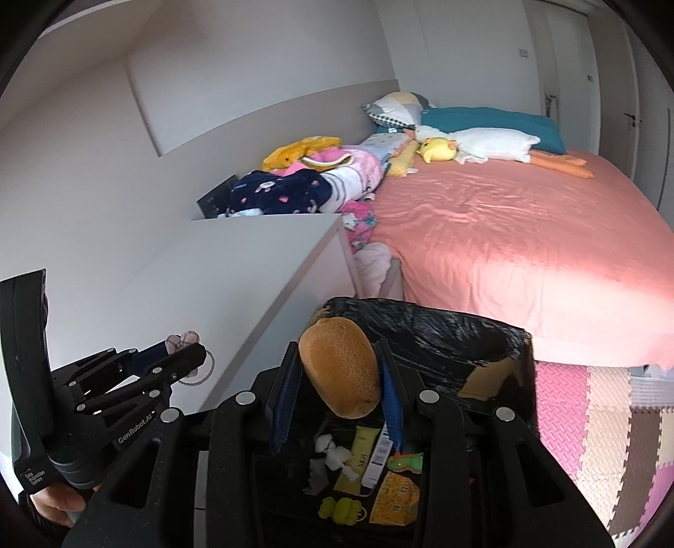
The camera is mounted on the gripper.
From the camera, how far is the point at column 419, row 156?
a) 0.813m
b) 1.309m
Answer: b
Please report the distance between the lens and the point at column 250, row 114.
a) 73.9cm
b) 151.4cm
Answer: a
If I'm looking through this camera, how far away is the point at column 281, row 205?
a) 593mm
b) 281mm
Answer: a
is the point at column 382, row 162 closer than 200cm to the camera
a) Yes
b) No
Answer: a
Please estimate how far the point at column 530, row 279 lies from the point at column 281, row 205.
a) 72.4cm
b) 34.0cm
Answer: a
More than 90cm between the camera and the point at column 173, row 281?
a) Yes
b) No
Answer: b
